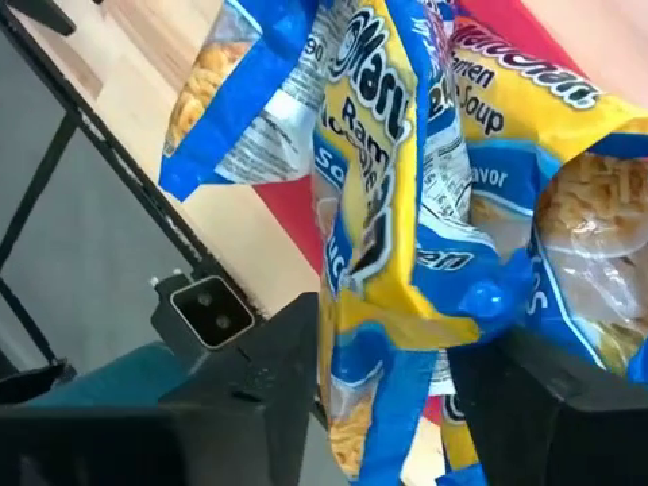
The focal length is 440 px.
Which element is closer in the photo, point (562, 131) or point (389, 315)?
point (389, 315)

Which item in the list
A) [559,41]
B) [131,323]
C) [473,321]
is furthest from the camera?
[131,323]

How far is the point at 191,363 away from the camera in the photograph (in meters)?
0.26

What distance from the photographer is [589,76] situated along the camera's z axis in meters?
0.19

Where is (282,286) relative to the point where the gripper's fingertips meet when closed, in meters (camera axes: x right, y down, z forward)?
(-0.043, 0.010, 0.177)

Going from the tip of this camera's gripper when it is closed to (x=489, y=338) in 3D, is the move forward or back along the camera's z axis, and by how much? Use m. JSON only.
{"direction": "back", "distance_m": 0.032}

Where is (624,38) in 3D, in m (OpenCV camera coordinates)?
(0.129, -0.088, 0.179)

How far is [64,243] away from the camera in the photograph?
1758 millimetres

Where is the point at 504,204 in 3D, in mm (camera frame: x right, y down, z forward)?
(54, -11, 128)

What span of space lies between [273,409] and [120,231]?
1.68 metres

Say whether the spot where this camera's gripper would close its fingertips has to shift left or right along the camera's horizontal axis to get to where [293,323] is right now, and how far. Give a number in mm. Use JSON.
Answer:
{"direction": "left", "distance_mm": 23}

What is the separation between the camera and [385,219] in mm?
81

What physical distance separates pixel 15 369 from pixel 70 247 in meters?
0.83

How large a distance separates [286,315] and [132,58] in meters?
0.29

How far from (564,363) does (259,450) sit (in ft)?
0.15

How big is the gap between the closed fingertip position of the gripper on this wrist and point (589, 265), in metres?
0.07

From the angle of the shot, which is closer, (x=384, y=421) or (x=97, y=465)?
(x=97, y=465)

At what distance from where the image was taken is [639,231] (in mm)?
122

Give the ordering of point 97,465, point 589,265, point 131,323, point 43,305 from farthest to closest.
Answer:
point 43,305, point 131,323, point 589,265, point 97,465

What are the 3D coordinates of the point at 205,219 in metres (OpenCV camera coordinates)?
(-0.080, -0.016, 0.305)

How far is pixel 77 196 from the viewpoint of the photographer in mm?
1663

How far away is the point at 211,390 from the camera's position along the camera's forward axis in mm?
62

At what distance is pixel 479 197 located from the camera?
135 mm

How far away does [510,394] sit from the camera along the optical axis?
7.0 centimetres

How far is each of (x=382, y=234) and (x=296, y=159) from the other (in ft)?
0.30

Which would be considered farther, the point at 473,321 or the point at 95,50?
the point at 95,50

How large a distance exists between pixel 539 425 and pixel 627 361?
72 millimetres
